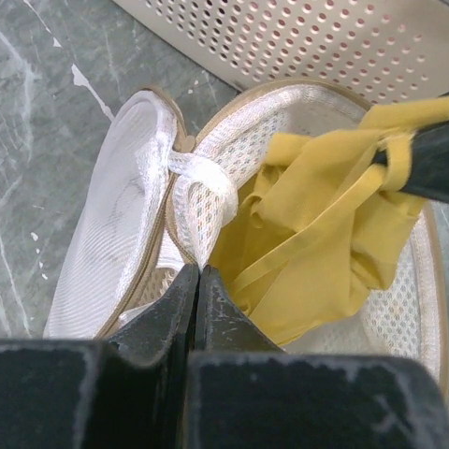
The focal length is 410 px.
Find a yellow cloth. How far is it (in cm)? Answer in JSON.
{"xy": [312, 238], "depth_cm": 13.5}
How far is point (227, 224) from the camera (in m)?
0.17
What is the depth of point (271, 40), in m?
0.27
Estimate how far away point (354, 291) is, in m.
0.16
